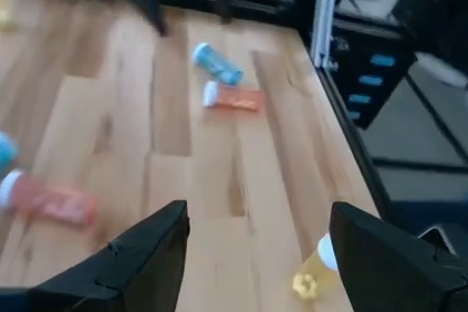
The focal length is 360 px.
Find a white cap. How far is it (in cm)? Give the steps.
Position in the image: (8, 182)
Opposite edges: (1, 206), (14, 170)
Apparent size = sqrt((14 - 1)^2 + (206 - 170)^2) = 38 px
Physical size ≈ 2.7 cm
Distance = focal length * physical size / apparent size = 360 * 2.7 / 38 = 25.6 cm
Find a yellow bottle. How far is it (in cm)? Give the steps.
Position in the image: (315, 277)
Opposite edges: (306, 260), (337, 282)
Apparent size = sqrt((337 - 306)^2 + (282 - 260)^2) = 38 px
Physical size ≈ 2.6 cm
Distance = focal length * physical size / apparent size = 360 * 2.6 / 38 = 24.6 cm
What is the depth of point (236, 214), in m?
0.31
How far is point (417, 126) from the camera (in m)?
1.89
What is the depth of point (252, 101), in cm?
41.1
